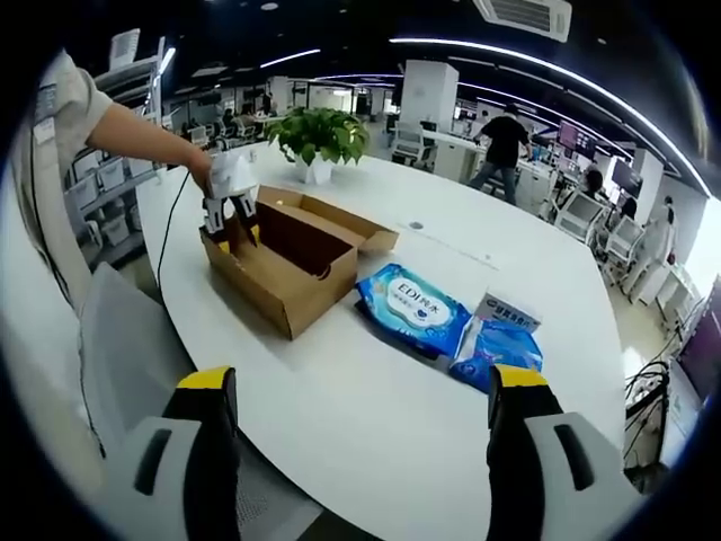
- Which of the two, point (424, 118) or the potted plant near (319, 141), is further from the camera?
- point (424, 118)
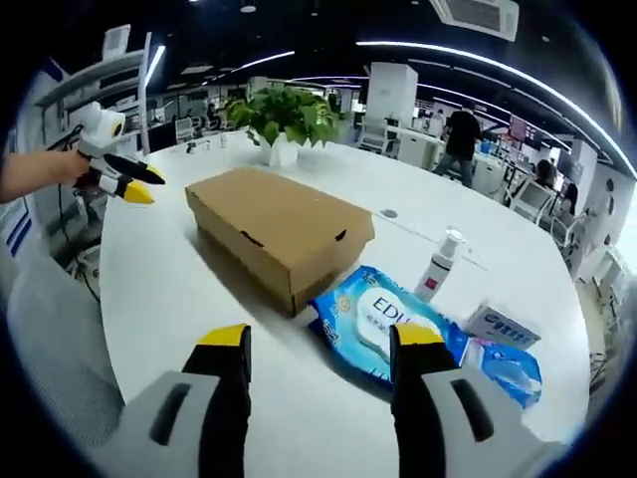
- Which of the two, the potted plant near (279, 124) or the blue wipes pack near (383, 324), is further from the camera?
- the potted plant
